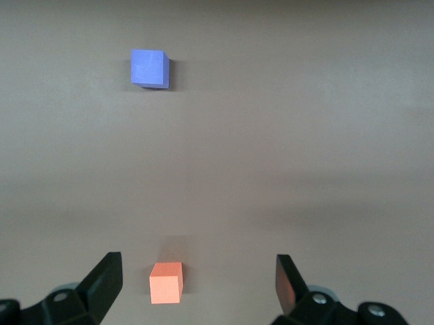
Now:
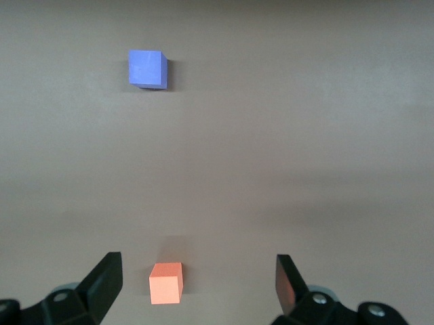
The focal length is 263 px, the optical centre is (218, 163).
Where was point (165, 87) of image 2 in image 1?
[167, 86]
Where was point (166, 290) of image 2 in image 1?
[166, 290]
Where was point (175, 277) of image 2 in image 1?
[176, 277]
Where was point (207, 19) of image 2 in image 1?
[210, 19]
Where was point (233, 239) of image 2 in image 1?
[233, 239]
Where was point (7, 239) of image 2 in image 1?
[7, 237]
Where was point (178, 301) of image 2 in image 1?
[178, 301]
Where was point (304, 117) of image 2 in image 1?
[306, 118]
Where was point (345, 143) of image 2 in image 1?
[346, 144]
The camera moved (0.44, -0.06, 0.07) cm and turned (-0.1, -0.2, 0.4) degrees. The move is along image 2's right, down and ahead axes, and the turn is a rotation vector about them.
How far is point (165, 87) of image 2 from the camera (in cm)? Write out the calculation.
Match in image 1: (167, 86)
Lens distortion: small
With the camera's turn undone = (167, 86) rotated by (0.1, 0.2, -0.4) degrees = (167, 86)
Disparity in x = 167 - 165 = 2 px, too small to triangulate
Estimated depth ≈ 52.2 cm
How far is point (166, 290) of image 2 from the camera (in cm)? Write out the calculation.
Match in image 1: (166, 290)
Lens distortion: small
With the camera's turn undone = (166, 290) rotated by (0.1, 0.2, -0.4) degrees = (168, 290)
Disparity in x = 168 - 166 = 2 px, too small to triangulate
Estimated depth ≈ 55.2 cm
